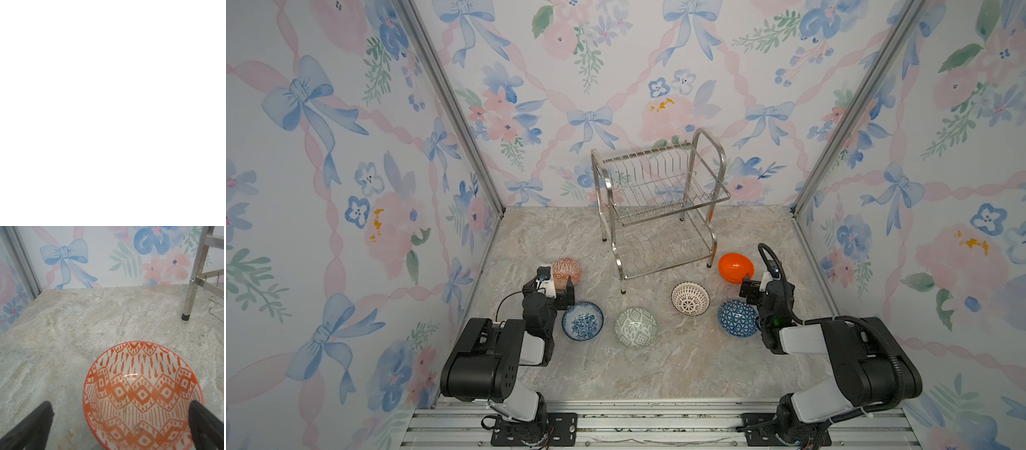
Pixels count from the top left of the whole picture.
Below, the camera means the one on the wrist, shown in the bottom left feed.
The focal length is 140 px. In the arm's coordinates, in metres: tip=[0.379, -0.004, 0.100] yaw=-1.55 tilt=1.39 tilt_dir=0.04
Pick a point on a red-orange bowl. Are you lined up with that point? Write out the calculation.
Red-orange bowl: pixel (142, 394)
Spot straight below the gripper: (125, 446)
Offset right in the image ≈ 0.023 m
Offset up in the image ≈ 0.050 m
Image right, in the arm's axes = (cos(yaw), sin(yaw)) = (cos(-1.55), sin(-1.55)) = (0.021, -1.000)
Image up, in the arm's axes = (-sin(yaw), cos(yaw)) = (1.000, 0.021)
Move = offset right × image right + offset up × image up = 0.023 × (0.021, -1.000) + 0.050 × (1.000, 0.021) = (0.050, -0.022) m
Target = tip + move = (0.379, -0.004) + (0.050, -0.022) = (0.429, -0.026) m
Length of the move = √(0.050² + (-0.022)²) = 0.055 m
Lined up (within 0.02 m)? 0.055 ≥ 0.02, so no
